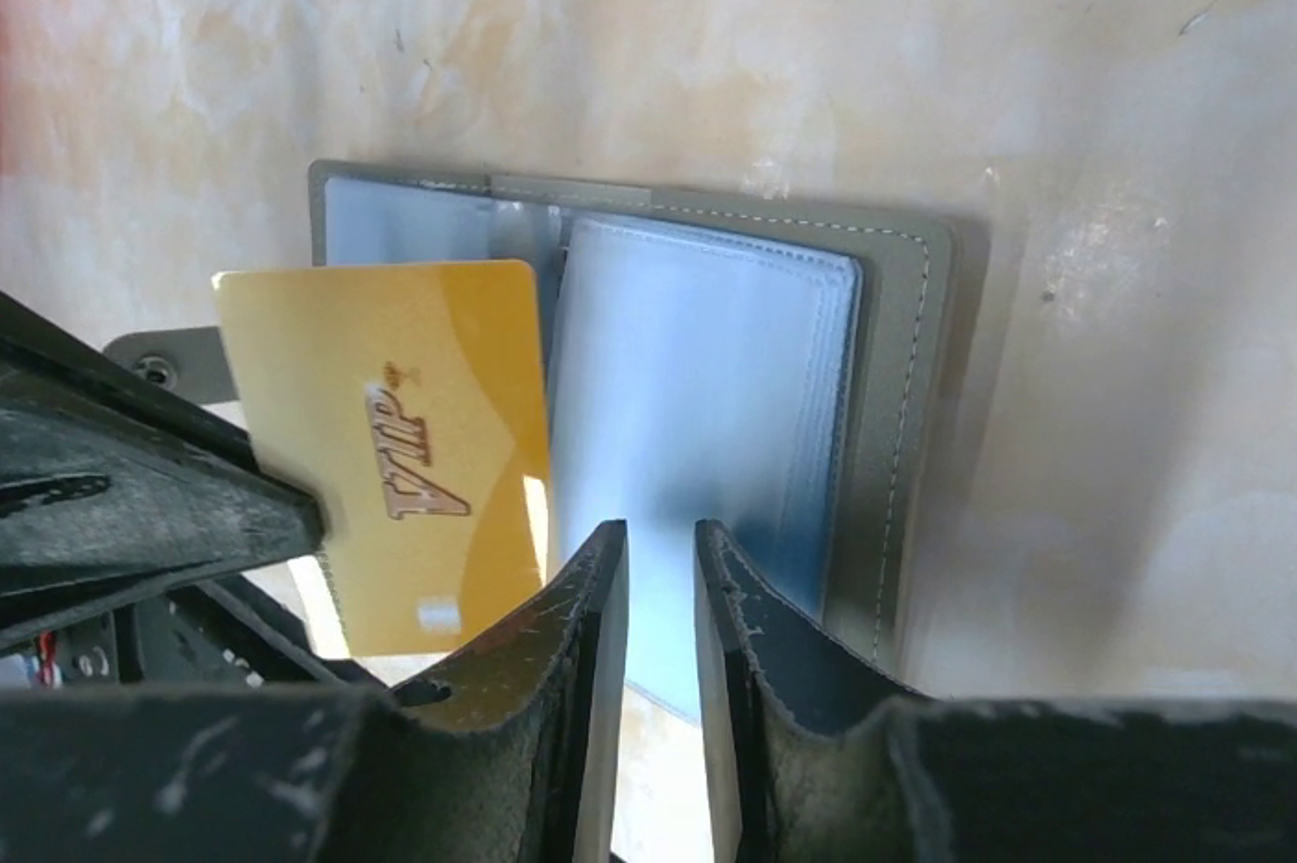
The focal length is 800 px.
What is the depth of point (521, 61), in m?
0.16
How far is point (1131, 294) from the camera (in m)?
0.11
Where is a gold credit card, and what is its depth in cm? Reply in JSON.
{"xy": [380, 354], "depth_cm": 14.3}
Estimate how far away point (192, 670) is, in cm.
32.0
